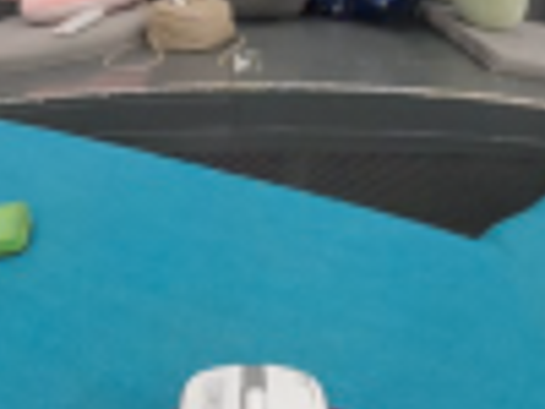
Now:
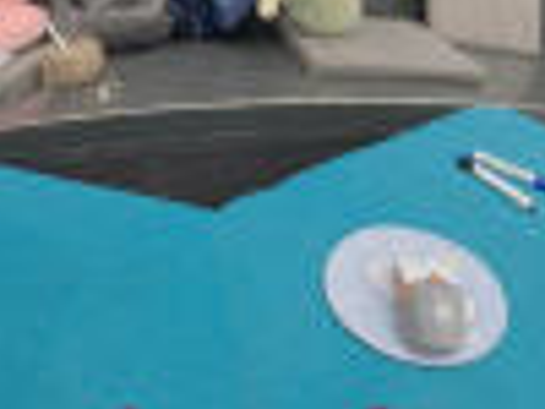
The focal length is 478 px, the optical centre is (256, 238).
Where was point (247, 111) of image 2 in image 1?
[439, 104]
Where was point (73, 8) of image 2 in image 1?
out of view
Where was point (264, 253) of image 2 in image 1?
out of view
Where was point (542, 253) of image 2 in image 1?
out of view
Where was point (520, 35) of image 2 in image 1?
out of view
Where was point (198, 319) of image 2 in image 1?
out of view
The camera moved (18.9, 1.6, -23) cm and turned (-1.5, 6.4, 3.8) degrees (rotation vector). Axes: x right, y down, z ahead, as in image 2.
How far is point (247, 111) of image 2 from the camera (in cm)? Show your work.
In image 1: (439, 104)
Lens distortion: too large to triangulate
Depth by eye ≈ 86.7 cm
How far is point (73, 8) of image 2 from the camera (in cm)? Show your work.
In image 1: out of view, so can't triangulate
Depth by eye ≈ 101.5 cm
